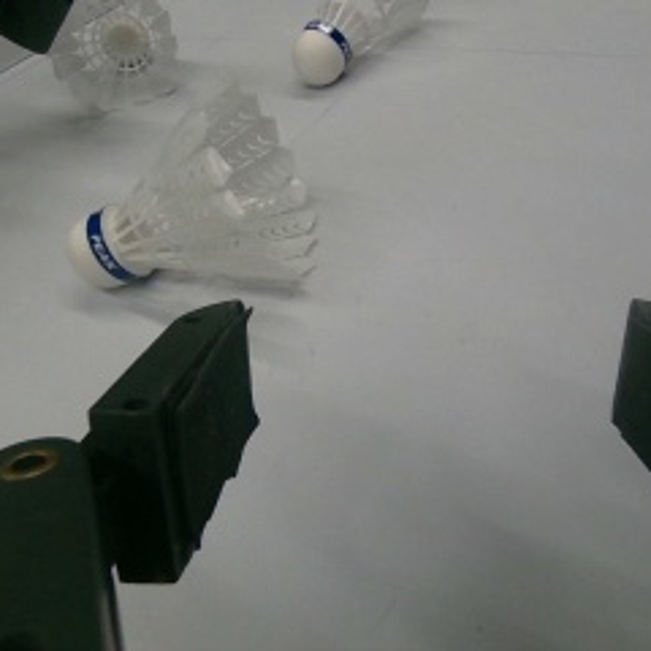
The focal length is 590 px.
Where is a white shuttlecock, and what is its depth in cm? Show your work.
Location: (115, 47)
Edge pixels: (50, 55), (174, 55)
Span in pixels = 174 - 50 = 124 px
Actual span ≈ 5.9 cm
Distance = focal length · actual span / span in pixels = 590 · 5.9 / 124 = 28.1 cm
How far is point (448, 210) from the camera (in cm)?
20.7
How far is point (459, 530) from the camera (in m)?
0.129
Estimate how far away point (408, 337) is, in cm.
17.0
